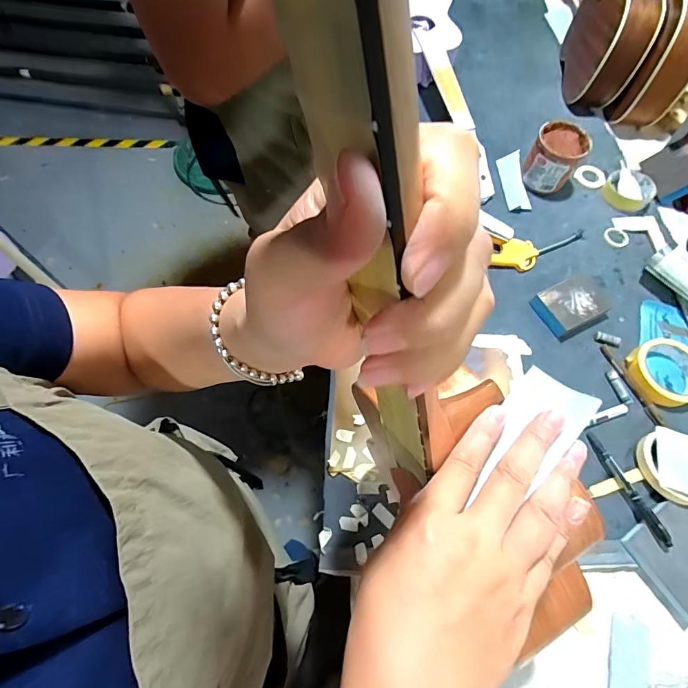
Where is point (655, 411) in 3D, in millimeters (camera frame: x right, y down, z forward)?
(434, 95, 552)

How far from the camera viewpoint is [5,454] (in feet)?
0.52

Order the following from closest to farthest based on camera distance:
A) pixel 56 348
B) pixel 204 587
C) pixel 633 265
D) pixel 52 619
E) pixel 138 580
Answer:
1. pixel 52 619
2. pixel 138 580
3. pixel 204 587
4. pixel 56 348
5. pixel 633 265

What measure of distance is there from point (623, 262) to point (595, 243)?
0.05 metres

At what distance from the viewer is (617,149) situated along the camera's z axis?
0.77 metres

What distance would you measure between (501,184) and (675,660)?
27.36 inches

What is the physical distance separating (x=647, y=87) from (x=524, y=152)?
0.730 feet

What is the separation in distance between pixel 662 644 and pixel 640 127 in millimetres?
866

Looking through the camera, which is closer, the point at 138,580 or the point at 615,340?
the point at 138,580

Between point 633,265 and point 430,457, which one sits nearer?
point 430,457

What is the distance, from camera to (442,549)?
170 millimetres

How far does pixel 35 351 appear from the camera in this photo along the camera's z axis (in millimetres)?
218

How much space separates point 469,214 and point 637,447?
582mm

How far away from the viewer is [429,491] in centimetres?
19.3

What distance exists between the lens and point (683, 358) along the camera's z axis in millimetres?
576

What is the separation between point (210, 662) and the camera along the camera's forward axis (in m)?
0.20

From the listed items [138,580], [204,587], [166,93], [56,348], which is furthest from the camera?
[166,93]

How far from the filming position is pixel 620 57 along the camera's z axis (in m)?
0.71

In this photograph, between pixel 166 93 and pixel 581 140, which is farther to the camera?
pixel 166 93

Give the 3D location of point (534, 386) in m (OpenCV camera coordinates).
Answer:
(0.112, 0.025, 0.231)

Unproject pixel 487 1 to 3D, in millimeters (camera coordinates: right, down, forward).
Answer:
(341, -817, 956)

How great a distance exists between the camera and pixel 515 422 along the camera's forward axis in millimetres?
221

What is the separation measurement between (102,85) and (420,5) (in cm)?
172.0
